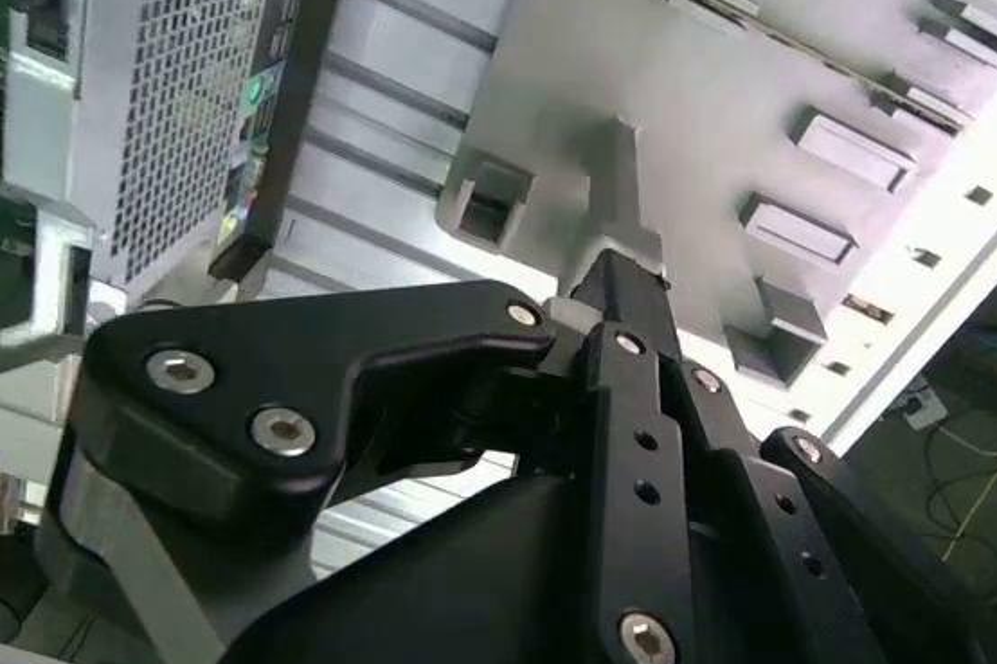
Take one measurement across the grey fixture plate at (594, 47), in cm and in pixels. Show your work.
Physical size ≈ 21.4 cm
Edge pixels: (510, 15), (924, 186)
Size in pixels = √((924 - 510)² + (186 - 15)²) = 448 px
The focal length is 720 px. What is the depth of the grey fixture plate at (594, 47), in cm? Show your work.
Distance = focal length · physical size / size in pixels = 720 · 21.4 / 448 = 34.4 cm
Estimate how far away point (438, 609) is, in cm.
6.7
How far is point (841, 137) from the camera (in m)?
0.328
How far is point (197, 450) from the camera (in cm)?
6.8
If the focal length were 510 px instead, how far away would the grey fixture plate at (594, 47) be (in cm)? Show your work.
Distance = focal length · physical size / size in pixels = 510 · 21.4 / 448 = 24.4 cm
